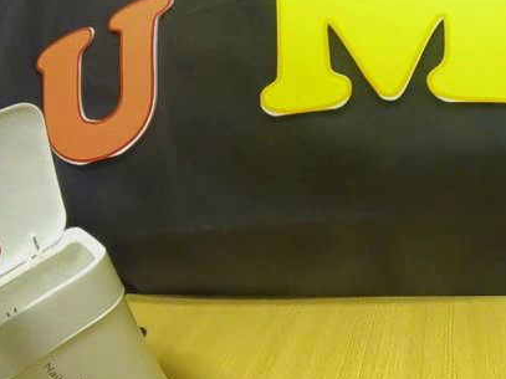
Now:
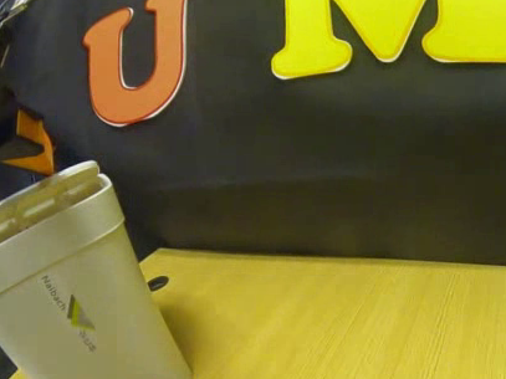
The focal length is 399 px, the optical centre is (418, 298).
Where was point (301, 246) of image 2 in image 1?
[288, 287]
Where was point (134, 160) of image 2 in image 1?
[102, 204]
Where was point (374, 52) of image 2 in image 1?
[376, 89]
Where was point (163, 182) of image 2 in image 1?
[137, 227]
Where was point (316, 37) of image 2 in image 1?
[312, 70]
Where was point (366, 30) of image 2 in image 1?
[367, 64]
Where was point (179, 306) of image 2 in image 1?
[168, 361]
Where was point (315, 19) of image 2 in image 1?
[311, 49]
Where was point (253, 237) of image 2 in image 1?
[235, 280]
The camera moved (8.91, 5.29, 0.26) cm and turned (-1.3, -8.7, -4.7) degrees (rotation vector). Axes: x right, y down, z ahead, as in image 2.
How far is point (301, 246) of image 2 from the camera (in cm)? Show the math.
In image 1: (288, 287)
Lens distortion: too large to triangulate
Depth ≈ 66.9 cm
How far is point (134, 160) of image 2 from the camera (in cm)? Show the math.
In image 1: (102, 204)
Lens distortion: too large to triangulate
Depth ≈ 56.7 cm
